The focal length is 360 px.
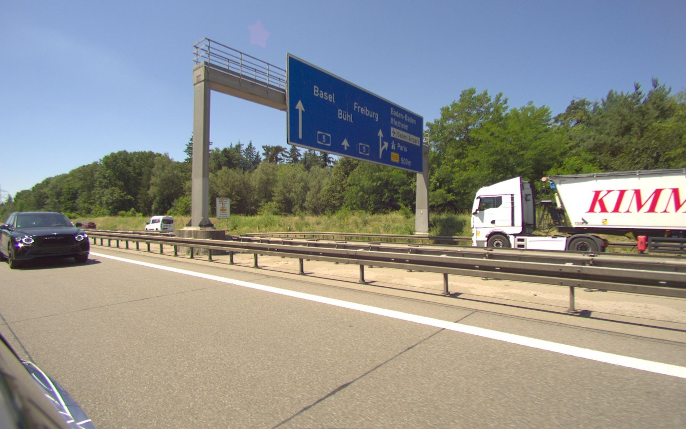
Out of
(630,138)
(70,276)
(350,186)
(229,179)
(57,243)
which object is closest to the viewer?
(70,276)

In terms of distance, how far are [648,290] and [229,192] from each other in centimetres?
7714

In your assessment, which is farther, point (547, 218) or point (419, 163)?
point (419, 163)

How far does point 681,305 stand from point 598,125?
41930 millimetres

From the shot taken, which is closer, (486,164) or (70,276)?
(70,276)

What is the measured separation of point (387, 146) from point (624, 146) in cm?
2731

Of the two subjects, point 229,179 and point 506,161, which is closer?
point 506,161

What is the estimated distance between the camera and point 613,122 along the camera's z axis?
36.2 m

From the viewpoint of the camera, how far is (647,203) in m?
14.4

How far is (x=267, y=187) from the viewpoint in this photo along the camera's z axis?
259ft

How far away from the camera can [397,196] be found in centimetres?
3966

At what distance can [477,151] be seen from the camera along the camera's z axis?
35.2 m

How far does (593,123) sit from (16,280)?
47838 millimetres

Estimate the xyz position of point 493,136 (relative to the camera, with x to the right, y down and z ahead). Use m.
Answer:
(15.98, -7.68, 36.41)

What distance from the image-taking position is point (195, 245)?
12225 mm

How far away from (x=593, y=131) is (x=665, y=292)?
41.1 meters

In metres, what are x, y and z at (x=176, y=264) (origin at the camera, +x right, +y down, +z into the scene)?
(-5.19, 1.60, 11.47)

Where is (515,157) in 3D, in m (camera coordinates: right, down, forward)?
(17.86, -5.48, 35.78)

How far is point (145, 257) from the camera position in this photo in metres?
13.8

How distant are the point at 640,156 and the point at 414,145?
1942 centimetres

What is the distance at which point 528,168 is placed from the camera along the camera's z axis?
3419 cm

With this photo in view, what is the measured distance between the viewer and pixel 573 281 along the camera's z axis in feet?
16.4

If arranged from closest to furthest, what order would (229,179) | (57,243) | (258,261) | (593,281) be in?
1. (593,281)
2. (258,261)
3. (57,243)
4. (229,179)
